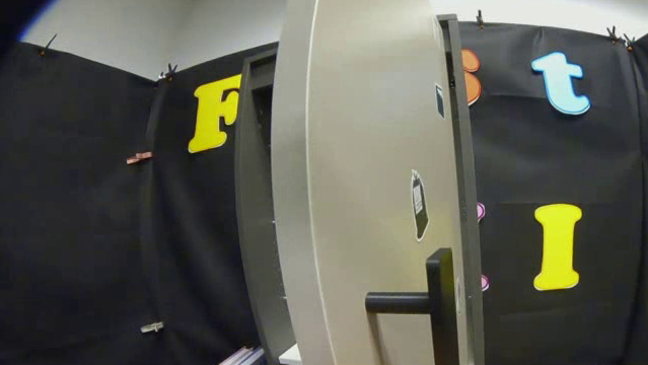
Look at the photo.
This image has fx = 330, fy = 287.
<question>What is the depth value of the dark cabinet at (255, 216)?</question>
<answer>56.6 cm</answer>
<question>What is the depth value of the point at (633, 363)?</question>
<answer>56.1 cm</answer>
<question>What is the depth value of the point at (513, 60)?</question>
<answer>88.5 cm</answer>
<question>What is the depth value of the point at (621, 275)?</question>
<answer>67.3 cm</answer>
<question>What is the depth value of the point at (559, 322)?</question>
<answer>72.7 cm</answer>
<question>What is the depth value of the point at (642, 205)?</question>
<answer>67.9 cm</answer>
